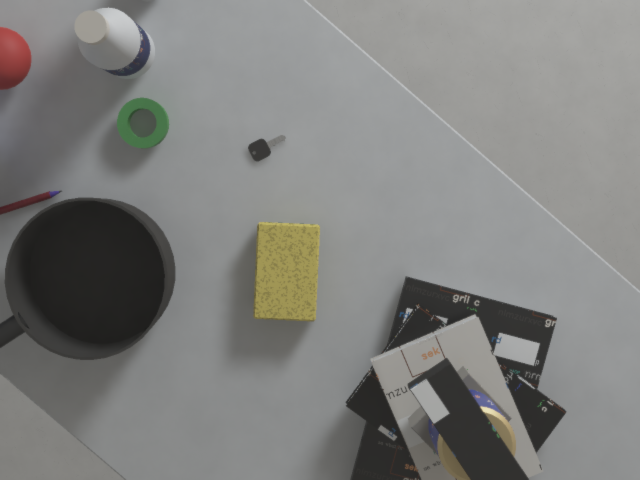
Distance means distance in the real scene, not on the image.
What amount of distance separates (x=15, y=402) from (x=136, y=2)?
1.114 meters

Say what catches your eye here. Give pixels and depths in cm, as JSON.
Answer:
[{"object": "bottle", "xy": [114, 42], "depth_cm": 123.9}, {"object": "key", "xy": [263, 147], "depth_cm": 141.8}]

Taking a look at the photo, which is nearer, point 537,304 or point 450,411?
point 450,411

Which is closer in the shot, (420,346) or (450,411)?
(450,411)

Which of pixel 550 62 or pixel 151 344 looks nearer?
pixel 151 344

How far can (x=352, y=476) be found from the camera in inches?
55.87

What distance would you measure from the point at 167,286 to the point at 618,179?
119.6 cm

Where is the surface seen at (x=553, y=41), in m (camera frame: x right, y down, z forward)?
(0.416, -0.354, 2.284)

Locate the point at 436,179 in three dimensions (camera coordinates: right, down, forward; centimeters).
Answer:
(12.9, -6.7, 142.2)

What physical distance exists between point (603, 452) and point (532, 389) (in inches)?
4.97

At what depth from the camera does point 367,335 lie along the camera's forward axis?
143.0 cm

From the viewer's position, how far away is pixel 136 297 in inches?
56.08

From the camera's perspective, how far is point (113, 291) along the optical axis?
1424 millimetres

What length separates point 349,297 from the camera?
1.429 m

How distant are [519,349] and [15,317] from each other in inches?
21.38

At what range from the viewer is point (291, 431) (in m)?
1.436

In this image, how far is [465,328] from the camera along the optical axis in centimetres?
135.7

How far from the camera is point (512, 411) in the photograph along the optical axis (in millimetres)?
1361
